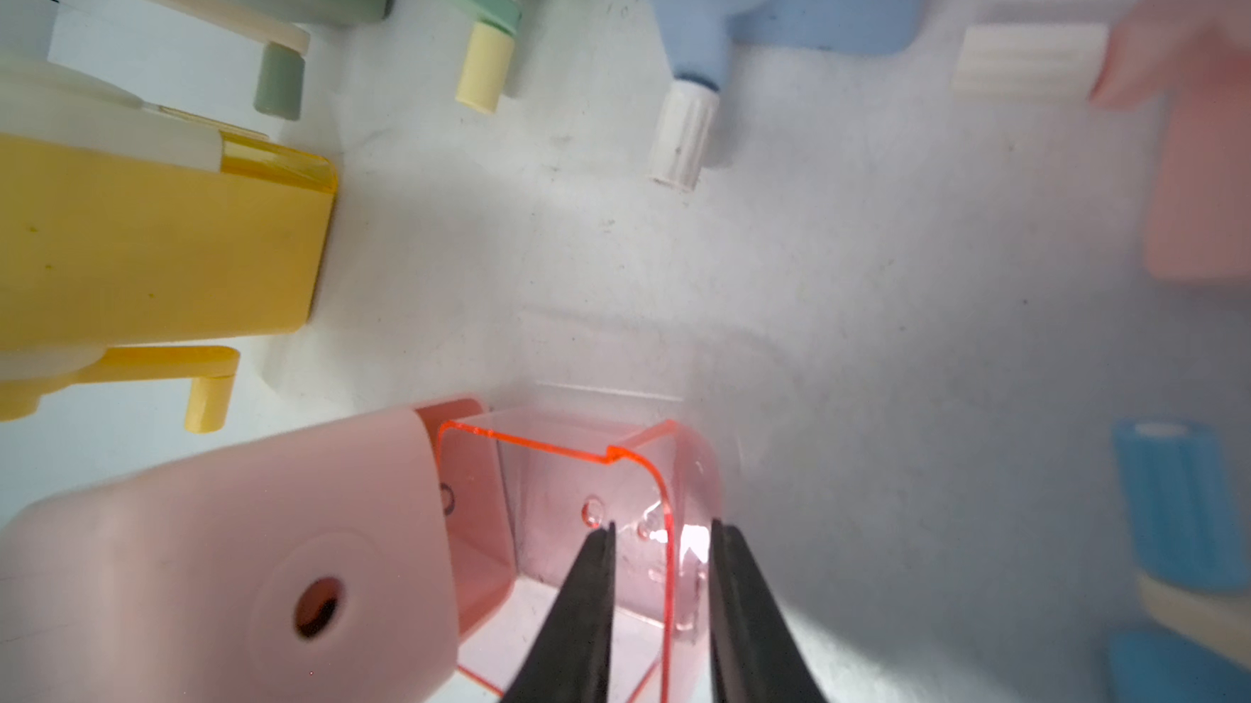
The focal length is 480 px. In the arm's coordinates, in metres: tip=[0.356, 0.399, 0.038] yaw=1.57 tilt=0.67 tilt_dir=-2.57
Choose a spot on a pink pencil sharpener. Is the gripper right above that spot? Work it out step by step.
Pink pencil sharpener: at (221, 556)
Spot straight below the gripper: (698, 518)
Error right in the picture ≈ -0.049 m
Error up in the picture ≈ 0.010 m (measured in the arm's xy plane; from this camera angle, the point appears below the landing spot)
Picture right, in the arm's axes = (cos(yaw), sin(yaw)) = (cos(1.57), sin(1.57)) = (0.001, 1.000)
Picture up, in the arm's axes = (-sin(yaw), cos(yaw)) = (-1.000, 0.001)
Move = error right * picture right + error up * picture up = -0.049 * (0.001, 1.000) + 0.010 * (-1.000, 0.001) = (-0.010, -0.049) m
New position = tip + move = (0.356, 0.399) + (-0.010, -0.049) = (0.346, 0.350) m
Distance to move = sqrt((-0.010)^2 + (-0.049)^2) = 0.050 m
Lined up (within 0.02 m)? 0.050 >= 0.02, so no
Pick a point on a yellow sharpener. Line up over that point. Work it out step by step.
Yellow sharpener: at (147, 240)
Spot straight below the gripper: (698, 518)
Error right in the picture ≈ -0.139 m
Error up in the picture ≈ 0.062 m
Picture right, in the arm's axes = (cos(yaw), sin(yaw)) = (cos(1.57), sin(1.57)) = (0.001, 1.000)
Picture up, in the arm's axes = (-sin(yaw), cos(yaw)) = (-1.000, 0.001)
Move = error right * picture right + error up * picture up = -0.139 * (0.001, 1.000) + 0.062 * (-1.000, 0.001) = (-0.062, -0.139) m
New position = tip + move = (0.356, 0.399) + (-0.062, -0.139) = (0.294, 0.260) m
Distance to move = sqrt((-0.062)^2 + (-0.139)^2) = 0.152 m
Lined up to begin with (within 0.02 m)? 0.152 >= 0.02, so no
